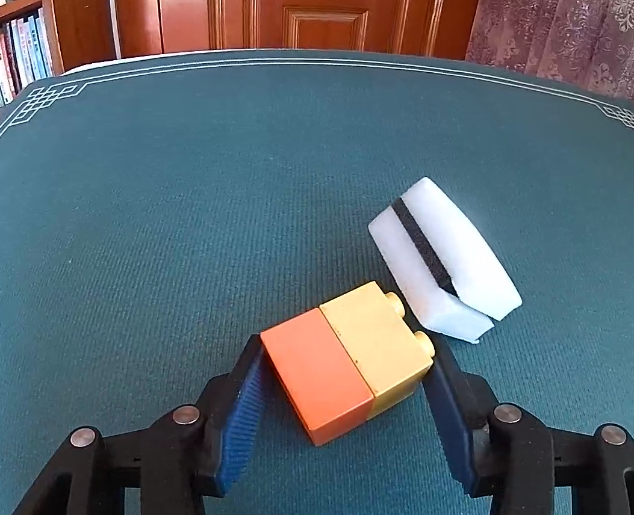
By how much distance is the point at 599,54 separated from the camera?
0.335m

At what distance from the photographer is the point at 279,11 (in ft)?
2.224

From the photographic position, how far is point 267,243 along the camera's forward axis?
0.168 meters

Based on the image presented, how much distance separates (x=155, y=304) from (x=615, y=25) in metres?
0.576

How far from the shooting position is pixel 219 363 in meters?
0.131

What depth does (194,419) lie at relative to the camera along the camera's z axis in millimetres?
77

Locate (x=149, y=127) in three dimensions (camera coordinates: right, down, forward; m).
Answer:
(-0.118, -0.088, 0.227)

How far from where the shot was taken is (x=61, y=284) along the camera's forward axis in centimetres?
14.7

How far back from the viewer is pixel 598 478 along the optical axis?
1.93 inches

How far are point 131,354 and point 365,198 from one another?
0.438ft

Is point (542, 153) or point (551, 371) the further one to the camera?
point (542, 153)

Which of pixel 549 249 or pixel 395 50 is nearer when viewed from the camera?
pixel 549 249

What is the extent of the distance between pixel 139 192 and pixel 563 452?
8.37 inches

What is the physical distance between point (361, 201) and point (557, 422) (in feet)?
0.460

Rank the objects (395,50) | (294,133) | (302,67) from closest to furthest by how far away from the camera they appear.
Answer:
(294,133)
(302,67)
(395,50)

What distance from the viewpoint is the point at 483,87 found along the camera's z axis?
0.293m

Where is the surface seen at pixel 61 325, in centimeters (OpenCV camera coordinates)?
(-11.4, 3.1, 13.4)

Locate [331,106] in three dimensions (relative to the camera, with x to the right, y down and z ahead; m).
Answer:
(0.009, -0.106, 0.247)

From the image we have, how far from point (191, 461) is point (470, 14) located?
0.938 m

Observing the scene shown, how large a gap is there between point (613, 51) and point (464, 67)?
0.833 ft

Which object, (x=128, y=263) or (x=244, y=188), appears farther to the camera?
(x=244, y=188)

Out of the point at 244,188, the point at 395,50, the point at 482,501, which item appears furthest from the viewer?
the point at 395,50

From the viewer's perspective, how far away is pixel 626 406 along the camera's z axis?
0.114 metres
